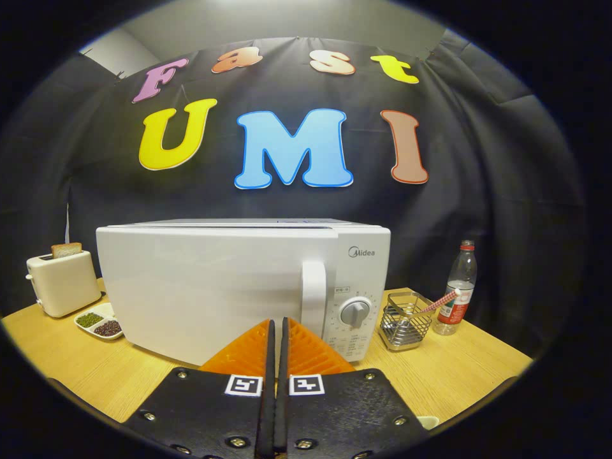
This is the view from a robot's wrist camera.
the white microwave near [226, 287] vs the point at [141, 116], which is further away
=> The point at [141, 116]
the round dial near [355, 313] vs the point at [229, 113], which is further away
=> The point at [229, 113]
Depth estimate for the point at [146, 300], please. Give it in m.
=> 0.186 m
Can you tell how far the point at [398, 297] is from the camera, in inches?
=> 14.6 in
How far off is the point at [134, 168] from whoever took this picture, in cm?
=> 52.2 cm
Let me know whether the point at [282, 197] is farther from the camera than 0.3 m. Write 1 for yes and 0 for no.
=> 1
